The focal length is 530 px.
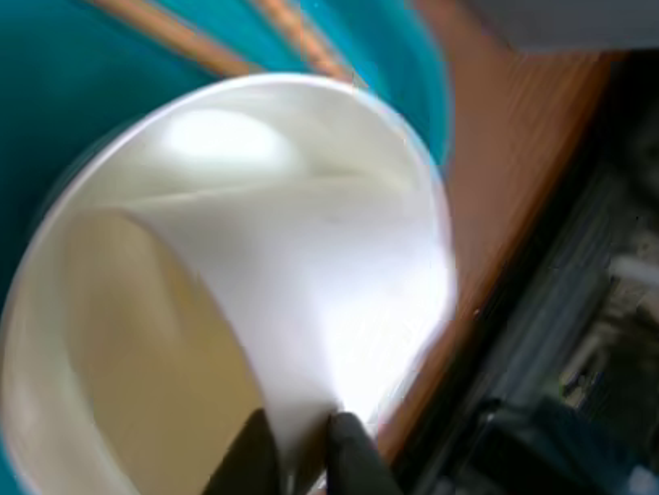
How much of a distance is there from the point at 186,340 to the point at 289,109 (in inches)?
2.35

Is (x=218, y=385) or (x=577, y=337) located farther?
(x=577, y=337)

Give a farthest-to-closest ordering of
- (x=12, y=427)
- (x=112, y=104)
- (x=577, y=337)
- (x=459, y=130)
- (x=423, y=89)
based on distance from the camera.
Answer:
(x=577, y=337) → (x=459, y=130) → (x=423, y=89) → (x=112, y=104) → (x=12, y=427)

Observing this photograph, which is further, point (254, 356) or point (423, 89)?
point (423, 89)

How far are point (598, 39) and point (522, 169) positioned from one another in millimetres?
70

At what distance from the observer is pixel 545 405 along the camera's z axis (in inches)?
11.42

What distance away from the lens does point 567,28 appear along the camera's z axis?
0.606 feet

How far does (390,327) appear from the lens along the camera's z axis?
114mm

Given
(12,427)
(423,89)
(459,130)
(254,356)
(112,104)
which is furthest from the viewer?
(459,130)

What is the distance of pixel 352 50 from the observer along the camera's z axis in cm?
16.6

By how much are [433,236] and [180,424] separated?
7.7cm

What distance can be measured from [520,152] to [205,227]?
18.5cm

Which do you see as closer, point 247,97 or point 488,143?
point 247,97

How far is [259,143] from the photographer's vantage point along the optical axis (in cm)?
12.2

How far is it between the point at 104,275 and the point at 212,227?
0.041 meters

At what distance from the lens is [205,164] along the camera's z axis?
121 mm

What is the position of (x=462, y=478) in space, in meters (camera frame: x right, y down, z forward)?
(0.067, 0.116, 0.266)

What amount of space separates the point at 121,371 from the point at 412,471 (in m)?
0.180

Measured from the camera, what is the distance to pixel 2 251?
0.127 m

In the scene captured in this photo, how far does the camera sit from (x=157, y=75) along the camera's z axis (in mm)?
135

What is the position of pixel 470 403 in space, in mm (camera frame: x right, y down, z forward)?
(68, 76, 258)

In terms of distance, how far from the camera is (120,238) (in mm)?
118

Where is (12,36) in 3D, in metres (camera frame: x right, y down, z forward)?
(-0.072, -0.048, 0.114)
